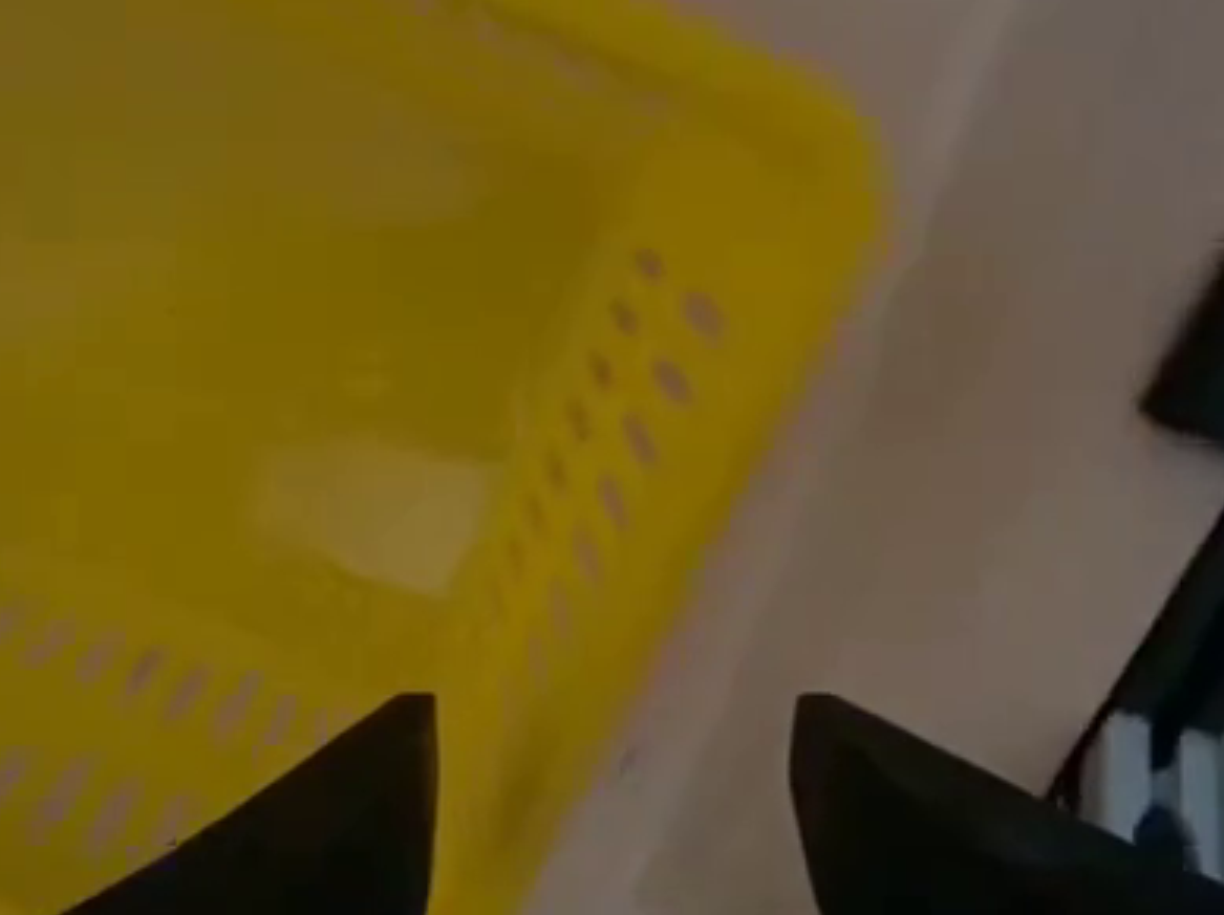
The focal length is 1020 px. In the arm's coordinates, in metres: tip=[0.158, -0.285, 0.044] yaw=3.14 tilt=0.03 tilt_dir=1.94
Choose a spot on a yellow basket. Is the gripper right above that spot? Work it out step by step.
Yellow basket: pixel (168, 353)
Going straight down, the gripper lands at: (596, 554)
Gap right in the picture ≈ -0.063 m
Gap up in the picture ≈ 0.032 m
Picture right, in the arm's axes = (cos(yaw), sin(yaw)) = (cos(3.14), sin(3.14)) = (-1.000, 0.002)
Picture up, in the arm's axes = (-sin(yaw), cos(yaw)) = (-0.002, -1.000)
Move = gap right · picture right + gap up · picture up = -0.063 · (-1.000, 0.002) + 0.032 · (-0.002, -1.000) = (0.063, -0.032) m
New position = tip + move = (0.158, -0.285) + (0.063, -0.032) = (0.221, -0.317) m
Distance to move = √(0.063² + (-0.032)²) = 0.071 m
Lined up (within 0.02 m)? 0.071 ≥ 0.02, so no
